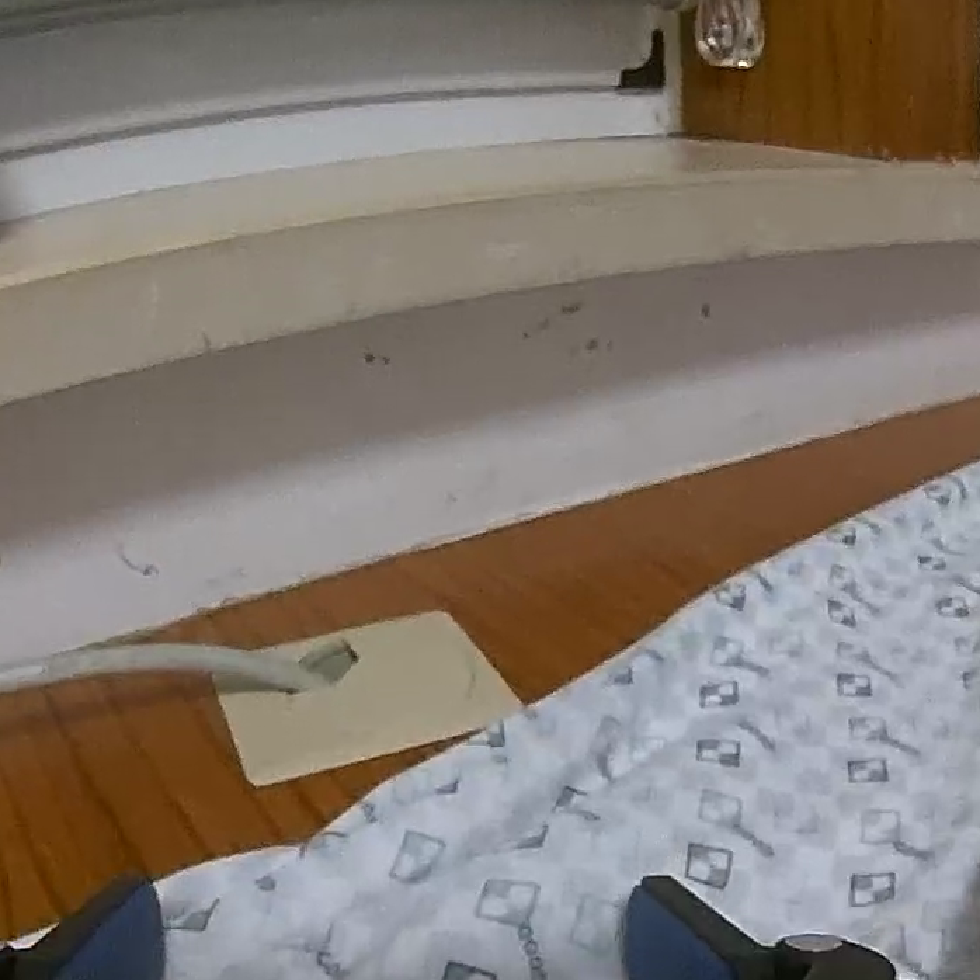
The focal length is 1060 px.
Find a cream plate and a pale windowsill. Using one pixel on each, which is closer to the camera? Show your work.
Cream plate: at (374, 695), depth: about 26.1 cm
Pale windowsill: at (232, 274), depth: about 22.4 cm
Comparison: 22.4 < 26.1
Closer: pale windowsill
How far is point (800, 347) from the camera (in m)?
0.373
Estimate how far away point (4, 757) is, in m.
0.247
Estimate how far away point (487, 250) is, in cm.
25.2
